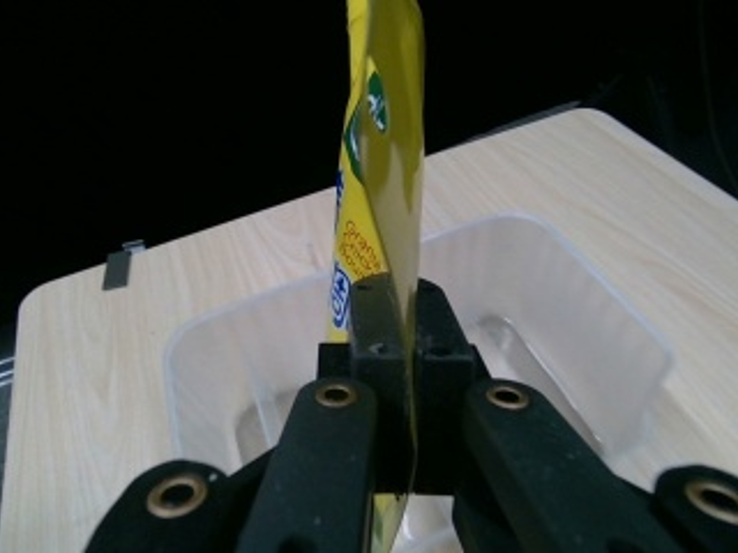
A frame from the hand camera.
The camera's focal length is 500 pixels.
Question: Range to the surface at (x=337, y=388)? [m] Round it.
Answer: 0.07

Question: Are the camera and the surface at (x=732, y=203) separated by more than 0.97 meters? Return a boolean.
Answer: false

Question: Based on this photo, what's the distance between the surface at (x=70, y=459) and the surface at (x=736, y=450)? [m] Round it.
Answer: 0.41

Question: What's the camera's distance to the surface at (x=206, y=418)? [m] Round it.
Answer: 0.29

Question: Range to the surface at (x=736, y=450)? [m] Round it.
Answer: 0.30

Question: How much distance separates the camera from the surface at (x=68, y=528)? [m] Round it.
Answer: 0.29

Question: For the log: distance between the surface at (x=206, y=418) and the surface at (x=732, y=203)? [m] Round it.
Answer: 0.45

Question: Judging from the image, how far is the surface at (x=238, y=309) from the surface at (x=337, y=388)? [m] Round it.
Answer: 0.22

